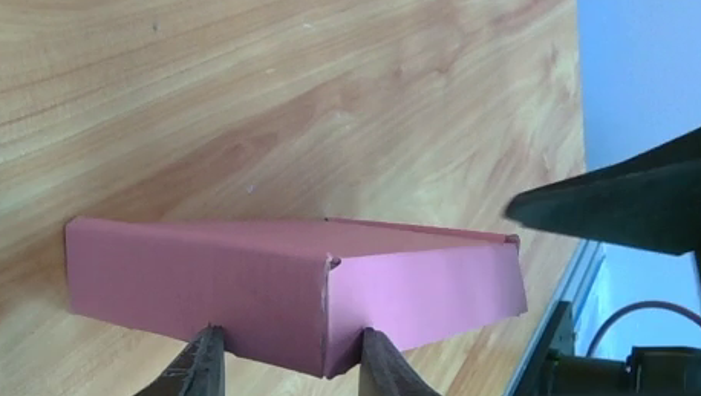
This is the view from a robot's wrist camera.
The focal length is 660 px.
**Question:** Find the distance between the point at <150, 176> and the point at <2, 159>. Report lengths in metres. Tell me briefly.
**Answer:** Around 0.048 metres.

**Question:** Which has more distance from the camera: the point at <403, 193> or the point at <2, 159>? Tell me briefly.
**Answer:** The more distant is the point at <403, 193>.

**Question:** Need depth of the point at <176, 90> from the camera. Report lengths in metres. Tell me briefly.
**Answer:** That's 0.205 metres.

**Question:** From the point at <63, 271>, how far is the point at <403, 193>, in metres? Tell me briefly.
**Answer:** About 0.208 metres.

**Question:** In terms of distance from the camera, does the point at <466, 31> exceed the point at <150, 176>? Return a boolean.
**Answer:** True

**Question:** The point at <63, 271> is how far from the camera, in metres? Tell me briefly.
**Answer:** Close to 0.167 metres.

